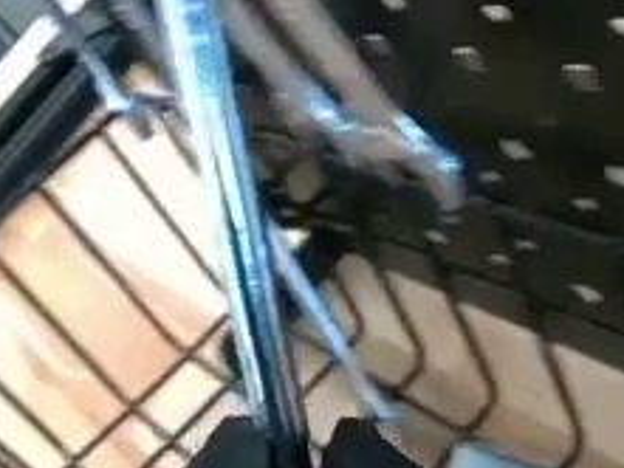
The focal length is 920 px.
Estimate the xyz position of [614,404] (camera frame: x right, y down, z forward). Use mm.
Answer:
(82, 48, 259)

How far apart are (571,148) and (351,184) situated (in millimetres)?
99

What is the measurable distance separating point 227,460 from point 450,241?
185 millimetres

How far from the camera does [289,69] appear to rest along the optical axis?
226 millimetres

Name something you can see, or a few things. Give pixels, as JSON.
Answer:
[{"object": "slim shaft", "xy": [238, 249]}]

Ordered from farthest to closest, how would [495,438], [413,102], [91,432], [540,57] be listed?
[91,432]
[495,438]
[413,102]
[540,57]

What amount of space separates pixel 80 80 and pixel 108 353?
0.733 feet

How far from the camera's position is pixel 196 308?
39.7 centimetres

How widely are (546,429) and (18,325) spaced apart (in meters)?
0.292

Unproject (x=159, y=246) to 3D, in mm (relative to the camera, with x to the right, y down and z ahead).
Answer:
(-75, 7, 441)

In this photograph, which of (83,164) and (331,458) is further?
(83,164)

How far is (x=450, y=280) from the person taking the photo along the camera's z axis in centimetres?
29.4

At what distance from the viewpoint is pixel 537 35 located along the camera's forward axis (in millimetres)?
166

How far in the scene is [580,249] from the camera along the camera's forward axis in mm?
218

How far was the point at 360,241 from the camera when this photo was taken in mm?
323

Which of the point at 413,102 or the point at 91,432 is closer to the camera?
the point at 413,102

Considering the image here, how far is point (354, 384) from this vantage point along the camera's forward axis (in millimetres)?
319

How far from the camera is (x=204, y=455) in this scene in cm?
9.1
